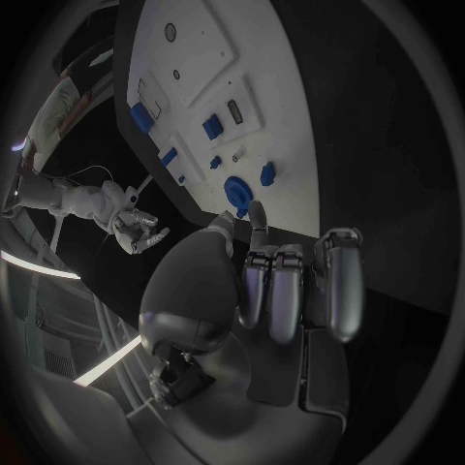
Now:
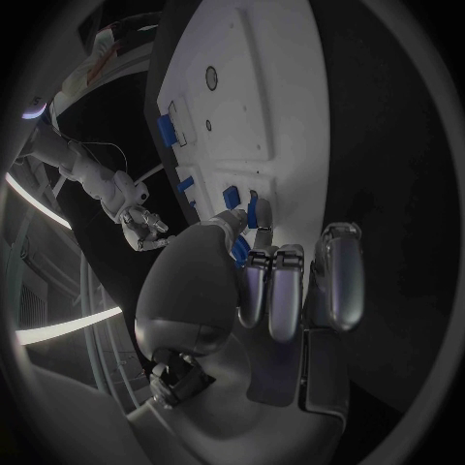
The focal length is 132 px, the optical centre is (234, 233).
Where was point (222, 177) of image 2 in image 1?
[200, 116]
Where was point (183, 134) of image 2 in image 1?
[156, 102]
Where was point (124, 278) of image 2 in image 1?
[138, 301]
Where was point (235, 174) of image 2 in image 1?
[211, 101]
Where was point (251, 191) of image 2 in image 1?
[228, 104]
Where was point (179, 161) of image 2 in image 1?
[159, 145]
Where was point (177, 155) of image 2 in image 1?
[156, 140]
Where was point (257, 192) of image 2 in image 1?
[234, 99]
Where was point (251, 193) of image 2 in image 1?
[229, 106]
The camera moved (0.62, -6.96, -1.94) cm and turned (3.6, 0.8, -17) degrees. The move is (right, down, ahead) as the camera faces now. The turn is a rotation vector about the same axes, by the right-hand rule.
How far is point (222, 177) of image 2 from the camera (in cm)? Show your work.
Match in image 1: (200, 116)
Lens distortion: too large to triangulate
Depth ≈ 19.0 cm
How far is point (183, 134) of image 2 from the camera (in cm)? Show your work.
Match in image 1: (156, 102)
Lens distortion: too large to triangulate
Depth ≈ 19.4 cm
